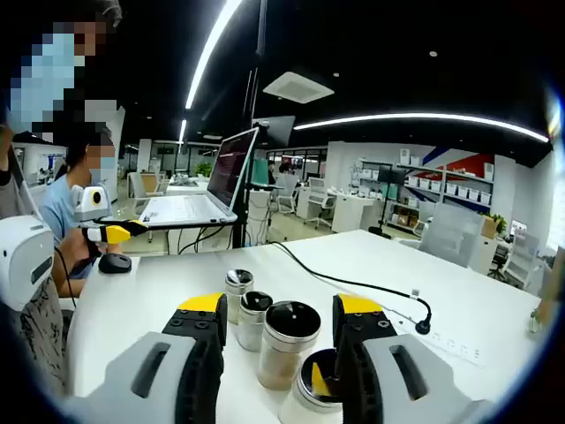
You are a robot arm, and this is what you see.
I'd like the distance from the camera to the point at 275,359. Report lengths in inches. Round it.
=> 5 in
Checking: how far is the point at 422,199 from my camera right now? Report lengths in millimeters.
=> 3843 mm
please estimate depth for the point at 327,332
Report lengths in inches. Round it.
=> 10 in
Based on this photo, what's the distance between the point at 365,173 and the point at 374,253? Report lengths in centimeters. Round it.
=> 462 cm
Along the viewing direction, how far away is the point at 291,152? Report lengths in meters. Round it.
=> 5.29 m
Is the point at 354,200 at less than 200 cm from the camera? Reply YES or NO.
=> NO
